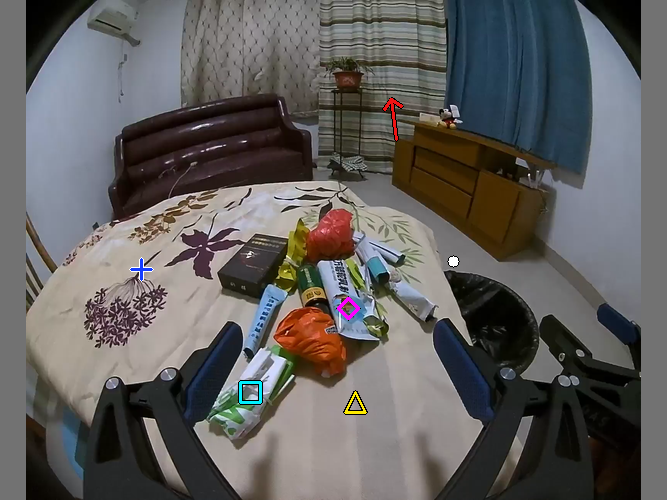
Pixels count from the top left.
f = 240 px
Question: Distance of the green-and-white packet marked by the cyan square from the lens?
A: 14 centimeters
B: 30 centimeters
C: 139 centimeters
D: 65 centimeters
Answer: A

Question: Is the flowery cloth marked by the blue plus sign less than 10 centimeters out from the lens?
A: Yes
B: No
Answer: B

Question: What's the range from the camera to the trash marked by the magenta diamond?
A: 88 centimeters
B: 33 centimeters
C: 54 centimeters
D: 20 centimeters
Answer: D

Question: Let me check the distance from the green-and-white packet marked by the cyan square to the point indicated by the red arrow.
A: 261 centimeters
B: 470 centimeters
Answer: A

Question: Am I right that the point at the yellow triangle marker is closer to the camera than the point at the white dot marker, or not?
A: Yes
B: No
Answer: A

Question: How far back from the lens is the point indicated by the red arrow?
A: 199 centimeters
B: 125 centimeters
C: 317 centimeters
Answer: A

